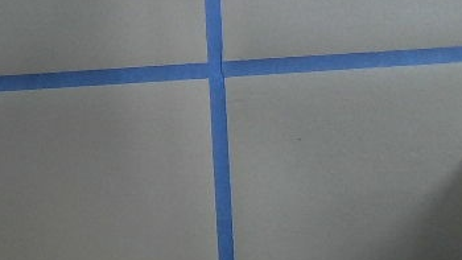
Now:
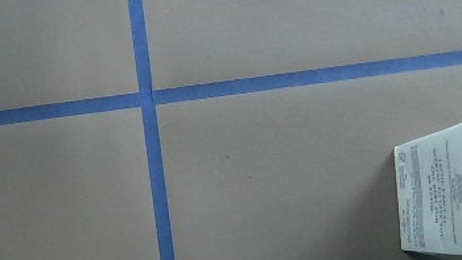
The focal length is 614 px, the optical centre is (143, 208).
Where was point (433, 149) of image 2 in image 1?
out of view
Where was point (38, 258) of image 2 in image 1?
[87, 234]
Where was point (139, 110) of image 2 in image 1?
[206, 82]
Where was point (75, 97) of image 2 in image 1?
[138, 62]
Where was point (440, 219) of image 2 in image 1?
out of view
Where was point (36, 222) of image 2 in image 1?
[87, 196]
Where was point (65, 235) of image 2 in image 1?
[117, 212]
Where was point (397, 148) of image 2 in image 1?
out of view
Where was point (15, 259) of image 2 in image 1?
[62, 234]
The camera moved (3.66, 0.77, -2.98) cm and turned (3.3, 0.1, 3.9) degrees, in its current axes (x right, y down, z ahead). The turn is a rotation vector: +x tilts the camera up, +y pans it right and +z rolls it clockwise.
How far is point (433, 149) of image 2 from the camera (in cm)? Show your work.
Match in image 1: out of view, so can't triangulate
Depth ≈ 35.5 cm
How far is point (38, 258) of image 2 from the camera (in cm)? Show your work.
Match in image 1: (87, 234)
Lens distortion: small
With the camera's turn undone = (87, 234) rotated by (-3.3, -0.1, -3.9) degrees = (89, 273)
Parallax in x = 89 − 38 = 51 px
Pixels from centre = 89 − 143 = -54 px
Depth = (focal length × move right − pixels from centre × move ahead) ÷ parallax = (614 × 3.66 − (-54) × (-2.98)) ÷ 51 = (2247.24 − 160.92) ÷ 51 = 2086.32 ÷ 51 = 40.9 cm
